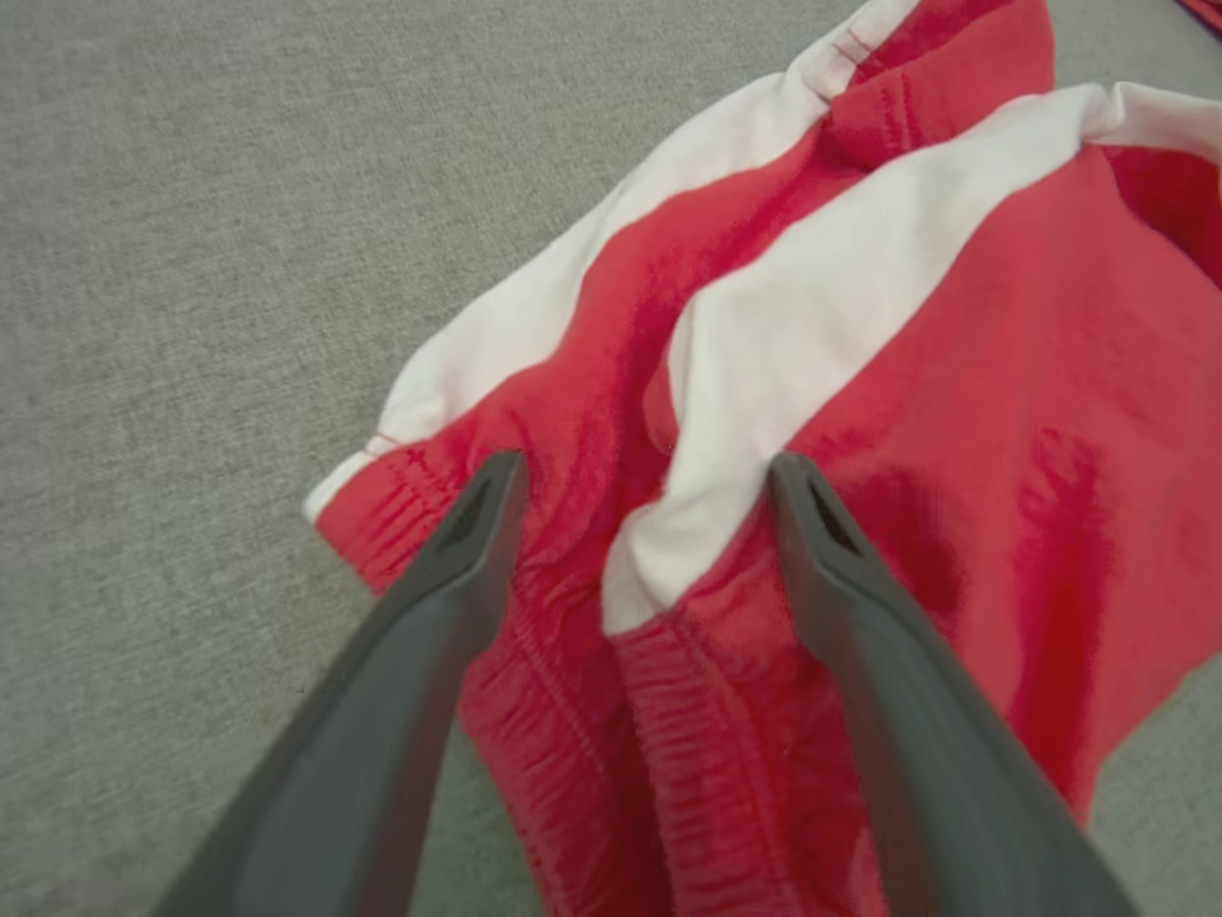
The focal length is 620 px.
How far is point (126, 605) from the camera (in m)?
0.103
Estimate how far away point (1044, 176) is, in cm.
12.6
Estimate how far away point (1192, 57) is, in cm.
27.1
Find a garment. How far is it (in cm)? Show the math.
Location: (950, 275)
Opposite edges: (627, 177), (1095, 773)
Span in the image = sqrt((1095 - 627)^2 + (773 - 177)^2) = 758 px
Actual span ≈ 15.2 cm
Distance = focal length * actual span / span in the image = 620 * 15.2 / 758 = 12.4 cm
